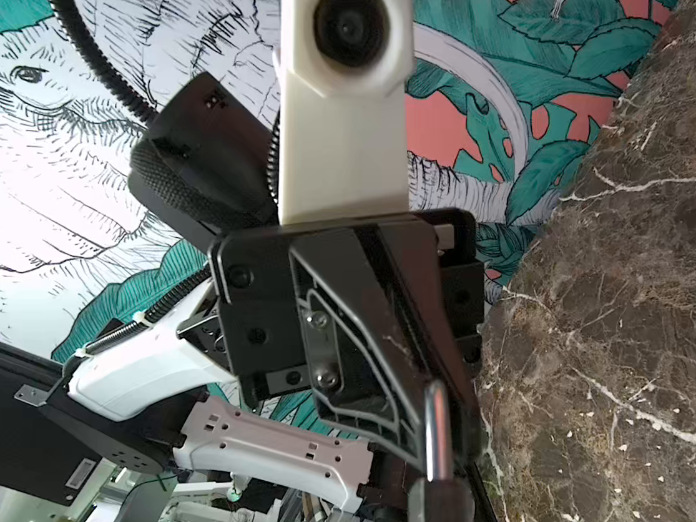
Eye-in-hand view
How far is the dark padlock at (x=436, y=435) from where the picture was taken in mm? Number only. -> 79
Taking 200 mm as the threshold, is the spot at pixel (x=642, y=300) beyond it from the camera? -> yes
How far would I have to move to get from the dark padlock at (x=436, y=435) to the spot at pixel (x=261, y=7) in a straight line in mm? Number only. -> 686
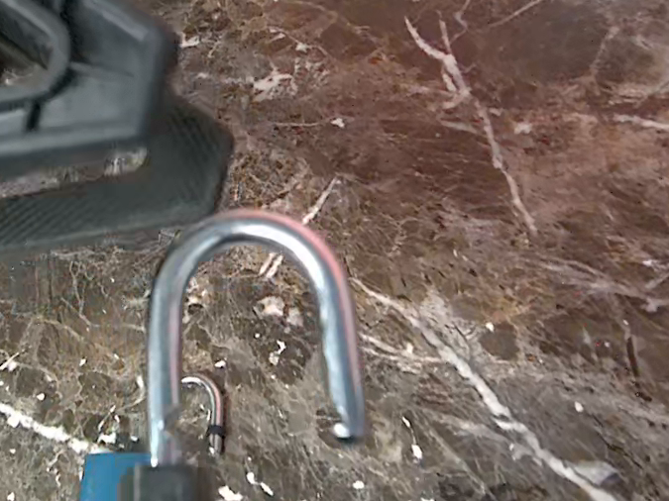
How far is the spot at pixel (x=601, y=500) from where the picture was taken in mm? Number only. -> 297
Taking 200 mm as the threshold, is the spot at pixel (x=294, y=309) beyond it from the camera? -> yes
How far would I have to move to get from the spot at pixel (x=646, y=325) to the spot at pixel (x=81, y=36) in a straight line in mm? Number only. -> 298
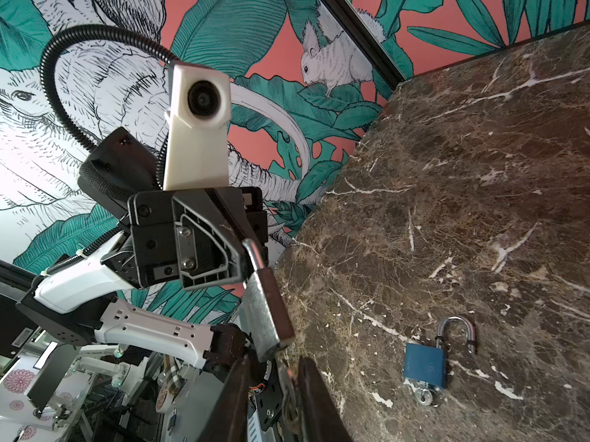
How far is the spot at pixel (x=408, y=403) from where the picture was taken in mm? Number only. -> 311
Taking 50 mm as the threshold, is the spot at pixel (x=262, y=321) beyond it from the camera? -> yes
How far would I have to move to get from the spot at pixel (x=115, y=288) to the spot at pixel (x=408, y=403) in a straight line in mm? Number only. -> 390
